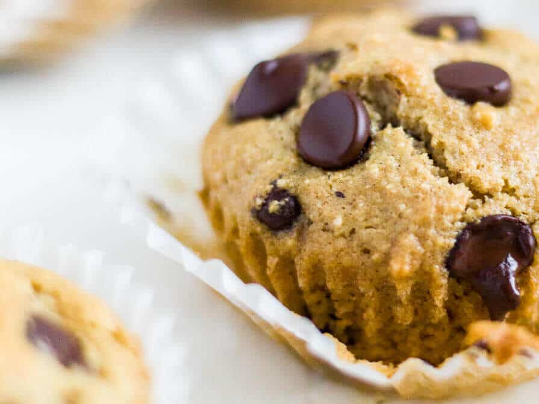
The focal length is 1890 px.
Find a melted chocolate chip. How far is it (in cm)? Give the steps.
Pixel: (493, 260)
Opposite edges: (492, 318), (495, 216)
Size in the image = sqrt((495 - 492)^2 + (318 - 216)^2) = 102 px
Actual size ≈ 1.5 cm
Distance = focal length * actual size / size in the image = 1890 * 1.5 / 102 = 27.8 cm
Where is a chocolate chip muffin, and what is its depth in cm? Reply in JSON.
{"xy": [417, 181], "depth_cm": 28.7}
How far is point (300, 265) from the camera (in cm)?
28.7
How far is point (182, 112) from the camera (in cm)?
33.3
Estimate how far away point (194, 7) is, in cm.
41.8
